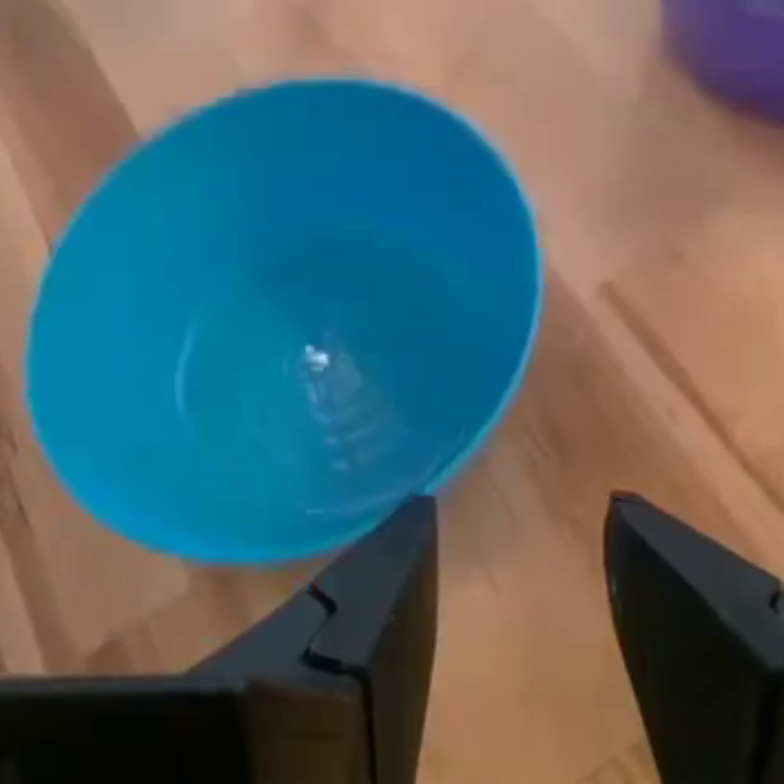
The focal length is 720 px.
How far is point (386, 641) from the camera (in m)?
0.065
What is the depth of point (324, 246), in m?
0.209
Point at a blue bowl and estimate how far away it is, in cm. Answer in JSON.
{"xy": [286, 311], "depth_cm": 20.6}
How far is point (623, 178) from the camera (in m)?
0.207
